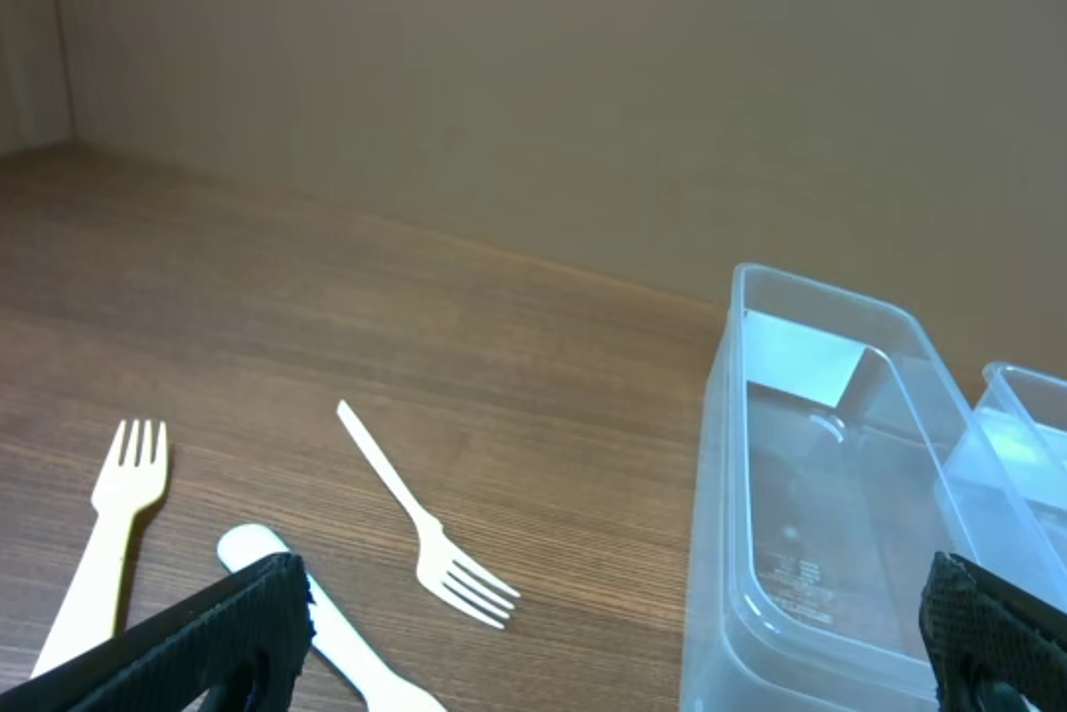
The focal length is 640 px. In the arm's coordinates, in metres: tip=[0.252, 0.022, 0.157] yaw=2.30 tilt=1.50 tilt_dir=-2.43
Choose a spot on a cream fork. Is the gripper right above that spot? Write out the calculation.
Cream fork: pixel (105, 534)
Spot straight below the gripper: below the picture
Gap right in the picture ≈ -0.178 m
Gap up in the picture ≈ 0.125 m
Picture right, in the arm's axes = (cos(yaw), sin(yaw)) = (cos(2.30), sin(2.30)) = (-0.666, 0.746)
Picture up, in the arm's axes = (-sin(yaw), cos(yaw)) = (-0.746, -0.666)
Move = gap right × picture right + gap up × picture up = -0.178 × (-0.666, 0.746) + 0.125 × (-0.746, -0.666) = (0.025, -0.216) m
New position = tip + move = (0.252, 0.022) + (0.025, -0.216) = (0.277, -0.194) m
Length of the move = √(0.025² + (-0.216)²) = 0.217 m
Lined up (within 0.02 m)? 0.217 ≥ 0.02, so no
